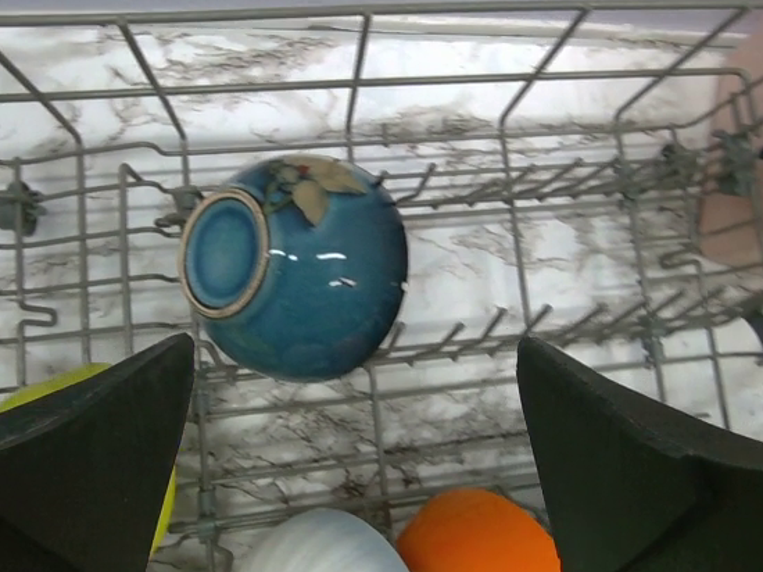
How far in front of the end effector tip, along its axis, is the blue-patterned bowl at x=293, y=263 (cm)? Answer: 7.7 centimeters
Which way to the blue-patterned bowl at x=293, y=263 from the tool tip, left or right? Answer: left
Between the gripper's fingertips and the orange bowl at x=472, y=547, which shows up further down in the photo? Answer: the orange bowl at x=472, y=547
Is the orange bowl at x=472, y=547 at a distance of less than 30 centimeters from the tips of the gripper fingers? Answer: yes
